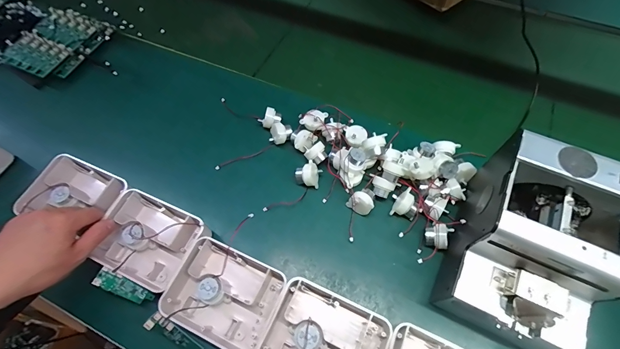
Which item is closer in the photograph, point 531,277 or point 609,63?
point 531,277

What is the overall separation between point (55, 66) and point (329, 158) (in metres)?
0.530

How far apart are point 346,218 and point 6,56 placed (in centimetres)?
65.2

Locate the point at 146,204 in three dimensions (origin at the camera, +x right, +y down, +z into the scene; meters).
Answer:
(-0.233, 0.043, 0.454)

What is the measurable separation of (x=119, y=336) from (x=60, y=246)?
130 millimetres

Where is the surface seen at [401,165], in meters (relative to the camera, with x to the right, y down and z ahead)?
(0.124, -0.012, 0.430)

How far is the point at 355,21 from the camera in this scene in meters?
0.747

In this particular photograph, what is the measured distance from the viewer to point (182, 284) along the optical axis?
40.0 cm

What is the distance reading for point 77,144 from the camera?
86.2 cm

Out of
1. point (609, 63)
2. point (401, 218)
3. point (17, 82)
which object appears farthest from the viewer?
point (609, 63)

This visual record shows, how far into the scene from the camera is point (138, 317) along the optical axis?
394 millimetres

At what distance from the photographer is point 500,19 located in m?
0.731

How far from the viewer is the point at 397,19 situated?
0.765 metres

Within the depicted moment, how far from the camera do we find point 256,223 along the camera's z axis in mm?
458

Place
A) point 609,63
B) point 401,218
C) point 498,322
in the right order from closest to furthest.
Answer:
point 498,322 → point 401,218 → point 609,63

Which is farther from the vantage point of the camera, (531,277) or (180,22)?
(180,22)

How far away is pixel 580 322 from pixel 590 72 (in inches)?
25.28

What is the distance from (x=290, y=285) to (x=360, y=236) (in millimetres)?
118

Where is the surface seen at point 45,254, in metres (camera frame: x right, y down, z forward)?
(-0.278, 0.084, 0.335)

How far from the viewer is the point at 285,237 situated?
0.446 meters

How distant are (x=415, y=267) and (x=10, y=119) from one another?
0.887 meters

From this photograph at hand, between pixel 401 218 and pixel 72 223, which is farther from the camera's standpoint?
pixel 401 218

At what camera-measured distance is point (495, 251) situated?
335 millimetres
